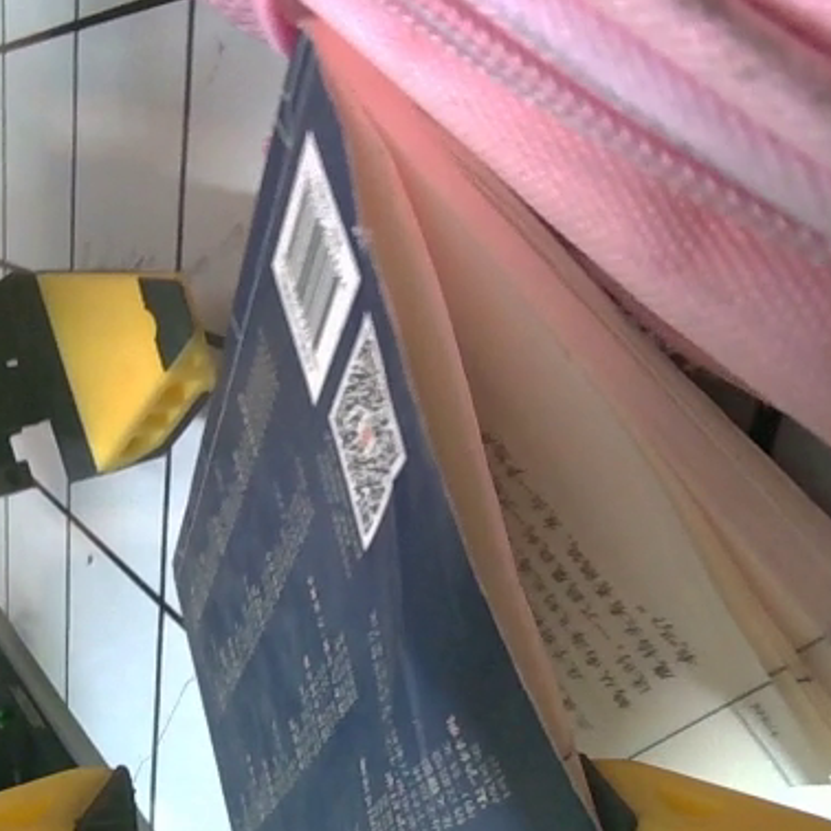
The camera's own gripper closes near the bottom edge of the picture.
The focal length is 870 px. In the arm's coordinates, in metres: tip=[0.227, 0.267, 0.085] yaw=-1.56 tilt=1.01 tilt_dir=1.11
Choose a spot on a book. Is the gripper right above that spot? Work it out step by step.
Book: pixel (486, 555)
Where the gripper would land: (470, 770)
Error right in the picture ≈ -0.001 m
Error up in the picture ≈ 0.026 m
Picture right, in the arm's axes = (cos(yaw), sin(yaw)) = (cos(-1.56), sin(-1.56)) = (0.011, -1.000)
Picture up, in the arm's axes = (-sin(yaw), cos(yaw)) = (1.000, 0.011)
Move = error right * picture right + error up * picture up = -0.001 * (0.011, -1.000) + 0.026 * (1.000, 0.011) = (0.026, 0.001) m
New position = tip + move = (0.227, 0.267) + (0.026, 0.001) = (0.253, 0.268) m
Distance to move = sqrt(0.026^2 + 0.001^2) = 0.026 m
Lined up (within 0.02 m)? 0.026 >= 0.02, so no
